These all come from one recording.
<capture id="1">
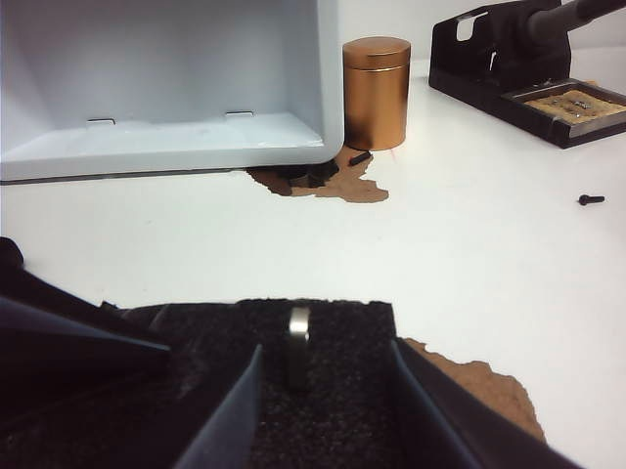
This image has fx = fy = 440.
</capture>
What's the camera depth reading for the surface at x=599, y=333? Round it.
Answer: 7 inches
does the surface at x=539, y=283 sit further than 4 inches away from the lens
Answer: yes
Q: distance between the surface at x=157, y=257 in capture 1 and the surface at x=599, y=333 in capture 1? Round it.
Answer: 8 inches
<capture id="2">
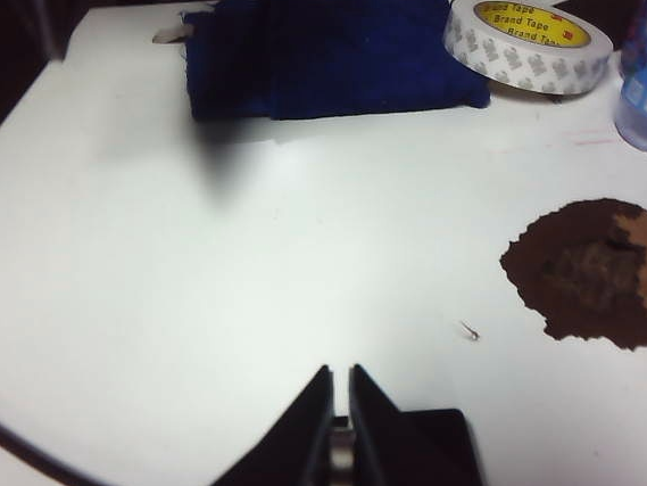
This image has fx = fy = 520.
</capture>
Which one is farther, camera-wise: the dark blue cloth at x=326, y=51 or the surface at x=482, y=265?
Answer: the dark blue cloth at x=326, y=51
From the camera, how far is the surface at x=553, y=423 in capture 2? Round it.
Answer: 7 inches
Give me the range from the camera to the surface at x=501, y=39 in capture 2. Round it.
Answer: 13 inches
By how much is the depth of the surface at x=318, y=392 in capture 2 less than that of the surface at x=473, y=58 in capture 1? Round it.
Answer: 11 inches
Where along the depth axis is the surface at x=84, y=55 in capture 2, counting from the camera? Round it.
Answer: 17 inches
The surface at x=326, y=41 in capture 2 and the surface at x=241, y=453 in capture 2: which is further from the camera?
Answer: the surface at x=326, y=41 in capture 2
